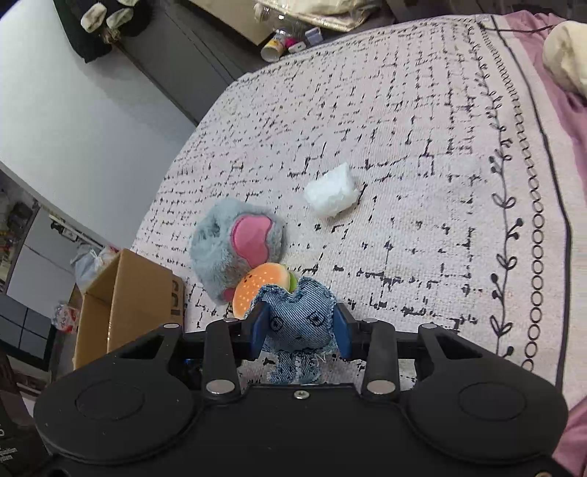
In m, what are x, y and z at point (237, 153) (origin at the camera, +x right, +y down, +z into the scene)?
(-0.101, -0.140, 0.411)

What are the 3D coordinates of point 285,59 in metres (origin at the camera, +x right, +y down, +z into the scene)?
(-0.038, -0.422, 0.536)

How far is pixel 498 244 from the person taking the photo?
15.8 centimetres

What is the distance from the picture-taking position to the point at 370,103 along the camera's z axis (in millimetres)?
307

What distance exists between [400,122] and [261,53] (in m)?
0.70

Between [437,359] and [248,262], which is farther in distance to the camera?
[248,262]

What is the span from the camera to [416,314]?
167 millimetres

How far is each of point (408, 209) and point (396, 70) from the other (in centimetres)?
25.3

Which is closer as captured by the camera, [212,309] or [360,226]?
[360,226]

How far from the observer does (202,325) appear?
11.25 inches

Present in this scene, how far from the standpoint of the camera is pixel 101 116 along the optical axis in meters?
1.07

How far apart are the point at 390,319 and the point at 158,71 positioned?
172.6cm

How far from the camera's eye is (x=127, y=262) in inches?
10.53

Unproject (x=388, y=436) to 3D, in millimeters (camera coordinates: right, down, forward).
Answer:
(17, 37, 41)

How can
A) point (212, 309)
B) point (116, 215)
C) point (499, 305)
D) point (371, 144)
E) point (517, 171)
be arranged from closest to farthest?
point (499, 305) → point (517, 171) → point (371, 144) → point (212, 309) → point (116, 215)

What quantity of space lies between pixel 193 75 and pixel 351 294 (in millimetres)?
1539

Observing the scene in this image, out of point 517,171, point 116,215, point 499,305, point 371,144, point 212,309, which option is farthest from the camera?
point 116,215

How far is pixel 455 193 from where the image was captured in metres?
0.18

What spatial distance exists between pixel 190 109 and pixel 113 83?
21.37 inches

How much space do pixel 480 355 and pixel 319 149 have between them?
0.28m

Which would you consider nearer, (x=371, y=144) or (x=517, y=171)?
(x=517, y=171)

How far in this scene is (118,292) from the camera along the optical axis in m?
0.24

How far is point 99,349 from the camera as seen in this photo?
296 mm
